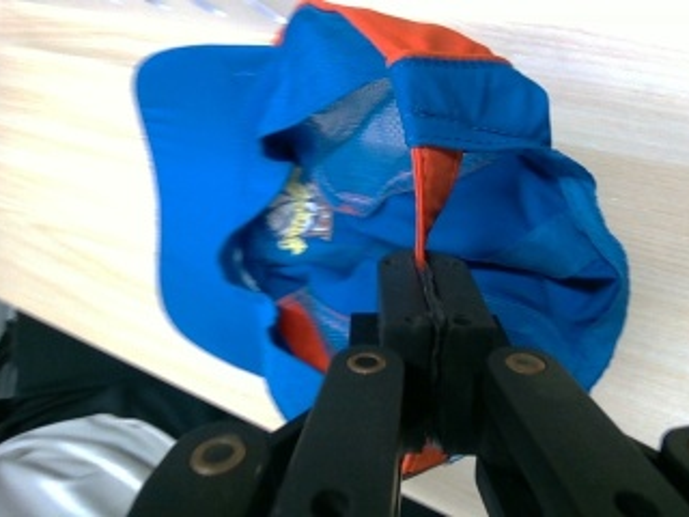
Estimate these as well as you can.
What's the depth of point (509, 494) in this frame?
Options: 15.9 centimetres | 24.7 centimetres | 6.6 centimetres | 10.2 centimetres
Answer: 6.6 centimetres
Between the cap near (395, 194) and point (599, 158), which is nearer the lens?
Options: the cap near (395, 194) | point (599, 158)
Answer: point (599, 158)
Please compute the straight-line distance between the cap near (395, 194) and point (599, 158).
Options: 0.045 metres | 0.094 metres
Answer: 0.094 metres
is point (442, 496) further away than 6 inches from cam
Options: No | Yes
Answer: Yes
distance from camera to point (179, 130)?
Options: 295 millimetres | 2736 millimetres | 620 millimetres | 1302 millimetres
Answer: 295 millimetres
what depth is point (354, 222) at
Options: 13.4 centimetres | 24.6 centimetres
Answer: 24.6 centimetres
